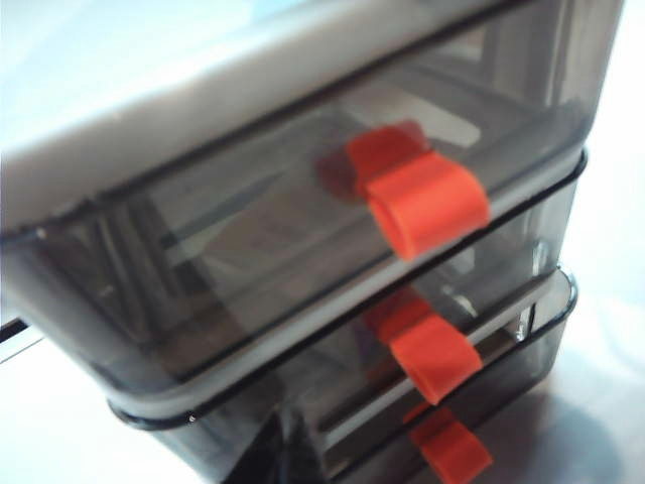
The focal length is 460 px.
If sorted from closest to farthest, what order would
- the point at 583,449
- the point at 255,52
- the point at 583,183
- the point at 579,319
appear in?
the point at 255,52
the point at 583,449
the point at 579,319
the point at 583,183

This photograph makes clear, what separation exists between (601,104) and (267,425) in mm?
315

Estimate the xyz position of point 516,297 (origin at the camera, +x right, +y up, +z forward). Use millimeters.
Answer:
(55, -16, 135)

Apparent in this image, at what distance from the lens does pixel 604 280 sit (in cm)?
20.9

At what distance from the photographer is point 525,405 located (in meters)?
0.177

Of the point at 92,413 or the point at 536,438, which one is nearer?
the point at 536,438

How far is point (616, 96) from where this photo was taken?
0.306m

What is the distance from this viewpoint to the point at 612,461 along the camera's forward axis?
0.158 meters

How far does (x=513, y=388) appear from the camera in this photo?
0.558ft

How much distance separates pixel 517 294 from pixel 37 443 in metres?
0.218

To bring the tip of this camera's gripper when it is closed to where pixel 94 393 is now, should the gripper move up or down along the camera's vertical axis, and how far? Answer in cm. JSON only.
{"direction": "down", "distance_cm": 3.5}

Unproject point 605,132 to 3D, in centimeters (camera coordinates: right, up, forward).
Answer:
(16.8, 6.8, 28.2)

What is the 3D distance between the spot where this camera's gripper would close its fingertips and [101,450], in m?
0.150

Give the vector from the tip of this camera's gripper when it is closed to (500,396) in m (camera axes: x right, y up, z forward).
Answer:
(0.071, -0.018, 0.073)

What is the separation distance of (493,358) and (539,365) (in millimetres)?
34

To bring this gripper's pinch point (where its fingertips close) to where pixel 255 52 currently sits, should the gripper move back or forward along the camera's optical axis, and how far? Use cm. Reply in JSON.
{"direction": "back", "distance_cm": 3.0}

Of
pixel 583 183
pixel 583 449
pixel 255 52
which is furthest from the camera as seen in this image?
pixel 583 183

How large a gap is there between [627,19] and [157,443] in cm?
45.8

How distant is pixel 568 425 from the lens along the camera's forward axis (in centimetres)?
17.0

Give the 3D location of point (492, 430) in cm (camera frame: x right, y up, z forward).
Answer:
(6.1, -7.1, 17.4)

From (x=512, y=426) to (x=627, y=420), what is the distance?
4.0 centimetres

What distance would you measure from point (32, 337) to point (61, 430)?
7.3cm

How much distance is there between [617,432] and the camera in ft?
0.539

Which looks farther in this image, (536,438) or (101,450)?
(101,450)

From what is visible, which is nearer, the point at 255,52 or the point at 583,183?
the point at 255,52

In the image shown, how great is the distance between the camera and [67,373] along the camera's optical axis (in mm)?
236

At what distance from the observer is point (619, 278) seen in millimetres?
208
